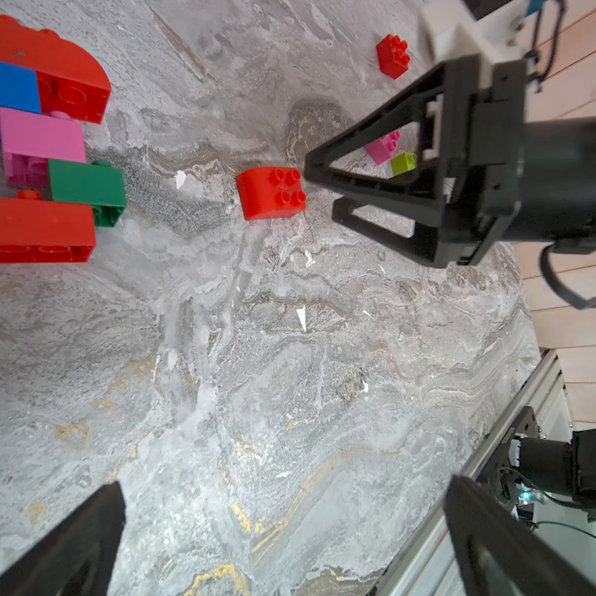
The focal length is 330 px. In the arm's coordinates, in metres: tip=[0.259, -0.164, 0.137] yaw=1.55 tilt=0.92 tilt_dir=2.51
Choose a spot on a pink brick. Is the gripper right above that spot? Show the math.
Pink brick: pixel (37, 137)
Going straight down, the gripper lands at: (156, 442)
Offset right in the image ≈ -0.074 m
Offset up in the image ≈ 0.130 m
Image right, in the arm's axes = (cos(yaw), sin(yaw)) = (cos(1.55), sin(1.55)) = (0.021, 1.000)
Image up, in the arm's axes = (-sin(yaw), cos(yaw)) = (-1.000, 0.021)
Move = offset right × image right + offset up × image up = -0.074 × (0.021, 1.000) + 0.130 × (-1.000, 0.021) = (-0.132, -0.071) m
Target = tip + move = (0.259, -0.164) + (-0.132, -0.071) = (0.127, -0.235) m
Distance to move = √((-0.132)² + (-0.071)²) = 0.150 m
Lined up (within 0.02 m)? 0.150 ≥ 0.02, so no
